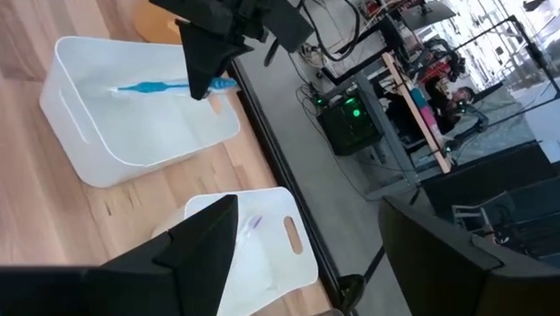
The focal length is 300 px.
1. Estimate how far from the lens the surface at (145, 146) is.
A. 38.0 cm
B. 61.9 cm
A
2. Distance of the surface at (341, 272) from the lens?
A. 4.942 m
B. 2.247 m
B
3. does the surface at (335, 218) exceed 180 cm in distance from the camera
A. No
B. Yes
B
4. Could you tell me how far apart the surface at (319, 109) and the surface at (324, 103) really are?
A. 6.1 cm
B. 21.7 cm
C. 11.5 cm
C
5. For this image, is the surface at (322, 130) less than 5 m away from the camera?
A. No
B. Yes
B
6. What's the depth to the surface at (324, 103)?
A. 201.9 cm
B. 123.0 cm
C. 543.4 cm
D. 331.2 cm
D
